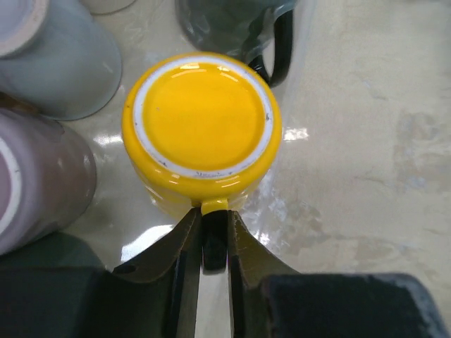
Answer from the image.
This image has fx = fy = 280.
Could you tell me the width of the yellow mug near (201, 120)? ~8.0 cm
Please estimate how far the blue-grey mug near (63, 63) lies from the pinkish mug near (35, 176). ~6.7 cm
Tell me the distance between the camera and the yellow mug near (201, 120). ~13.5 cm
